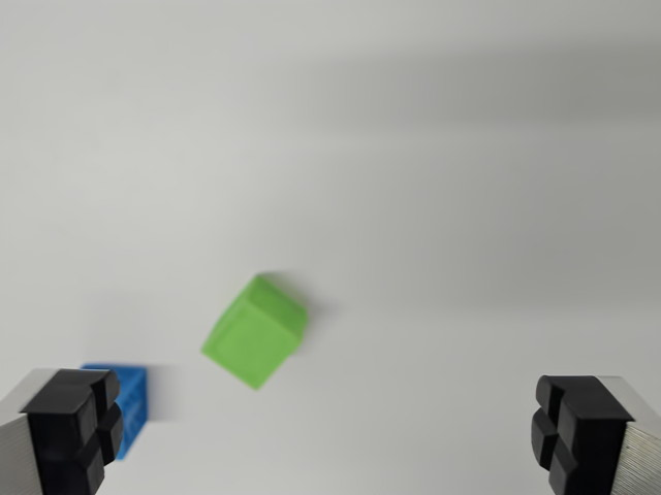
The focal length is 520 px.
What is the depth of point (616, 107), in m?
0.390
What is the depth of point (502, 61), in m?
0.382
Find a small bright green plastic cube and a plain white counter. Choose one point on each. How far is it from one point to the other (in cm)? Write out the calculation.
Small bright green plastic cube: pixel (256, 331), depth ≈ 38.4 cm
Plain white counter: pixel (434, 155), depth ≈ 40.1 cm
Offset across the image ≈ 18.8 cm
Depth offset = 40.1 - 38.4 = 1.7 cm
Distance = sqrt(offset across the image^2 + depth offset^2) = sqrt(18.8^2 + 1.7^2) = 18.9 cm
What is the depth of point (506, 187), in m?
0.407
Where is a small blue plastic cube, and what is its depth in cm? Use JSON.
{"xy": [129, 402], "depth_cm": 42.0}
